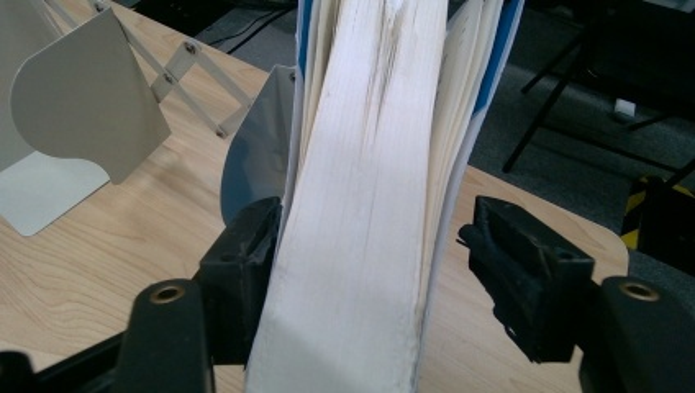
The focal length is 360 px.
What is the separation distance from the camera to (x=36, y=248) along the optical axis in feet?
1.020

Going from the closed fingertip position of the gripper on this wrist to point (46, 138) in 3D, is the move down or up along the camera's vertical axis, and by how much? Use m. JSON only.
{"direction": "up", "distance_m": 0.048}

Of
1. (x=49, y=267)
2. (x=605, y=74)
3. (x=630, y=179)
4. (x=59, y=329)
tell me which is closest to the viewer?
(x=59, y=329)

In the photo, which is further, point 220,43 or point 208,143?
point 220,43

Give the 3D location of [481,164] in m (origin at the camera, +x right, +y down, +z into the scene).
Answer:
(0.464, -0.110, 1.231)

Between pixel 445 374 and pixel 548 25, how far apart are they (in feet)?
6.255

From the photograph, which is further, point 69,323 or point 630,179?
point 630,179

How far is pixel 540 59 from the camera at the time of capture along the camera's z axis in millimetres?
1544

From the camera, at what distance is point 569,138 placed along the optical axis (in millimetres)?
1319

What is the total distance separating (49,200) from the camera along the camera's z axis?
33.4 centimetres

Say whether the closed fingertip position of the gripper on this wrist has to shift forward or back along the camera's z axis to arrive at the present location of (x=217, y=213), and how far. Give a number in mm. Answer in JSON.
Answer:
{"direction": "forward", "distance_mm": 230}

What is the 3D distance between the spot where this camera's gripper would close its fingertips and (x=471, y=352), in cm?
24.4

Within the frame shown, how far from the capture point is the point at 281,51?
143.1 cm

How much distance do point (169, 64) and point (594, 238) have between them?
428mm

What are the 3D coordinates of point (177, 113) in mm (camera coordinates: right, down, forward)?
(-191, -93, 402)

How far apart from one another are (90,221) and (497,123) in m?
1.318

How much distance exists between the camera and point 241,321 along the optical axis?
69 mm

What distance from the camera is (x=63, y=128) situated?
0.258 m

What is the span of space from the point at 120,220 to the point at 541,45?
181.7 cm

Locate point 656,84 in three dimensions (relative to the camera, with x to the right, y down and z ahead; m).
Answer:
(0.762, -0.276, 0.871)

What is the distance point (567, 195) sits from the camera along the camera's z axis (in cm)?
119.1

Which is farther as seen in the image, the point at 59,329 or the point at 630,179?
the point at 630,179

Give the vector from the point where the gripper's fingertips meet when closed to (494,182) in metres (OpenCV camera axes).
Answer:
(0.152, -0.021, 0.276)

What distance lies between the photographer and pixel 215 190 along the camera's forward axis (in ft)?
1.167

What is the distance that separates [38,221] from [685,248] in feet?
5.109

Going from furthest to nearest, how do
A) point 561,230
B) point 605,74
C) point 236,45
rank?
point 236,45, point 605,74, point 561,230
